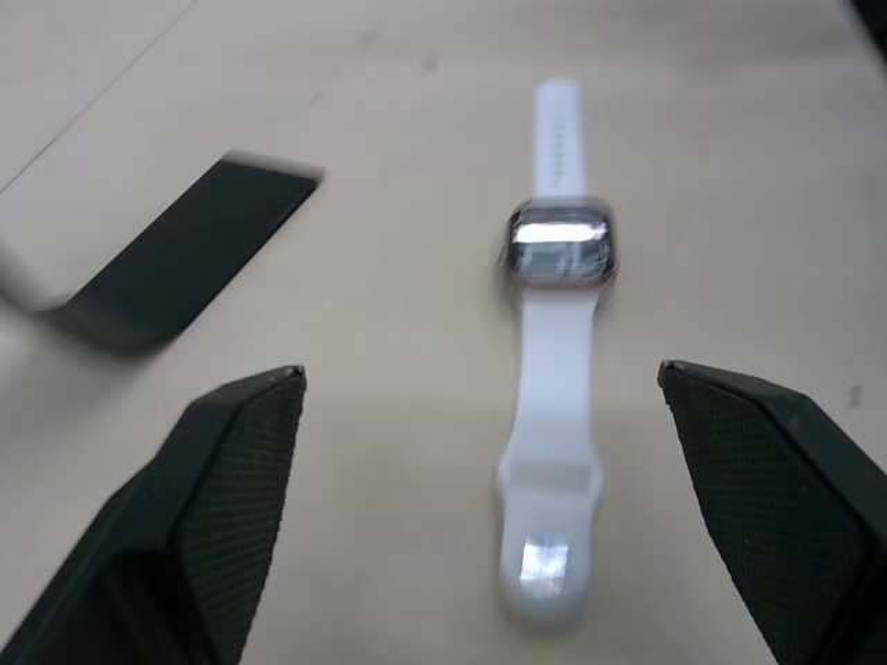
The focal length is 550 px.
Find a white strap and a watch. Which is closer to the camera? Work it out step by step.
White strap: at (559, 151), depth ≈ 23.9 cm
Watch: at (559, 255), depth ≈ 18.8 cm
Comparison: 18.8 < 23.9
Answer: watch
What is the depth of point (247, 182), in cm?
25.5
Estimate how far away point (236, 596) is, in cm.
6.8
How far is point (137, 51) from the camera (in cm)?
38.3
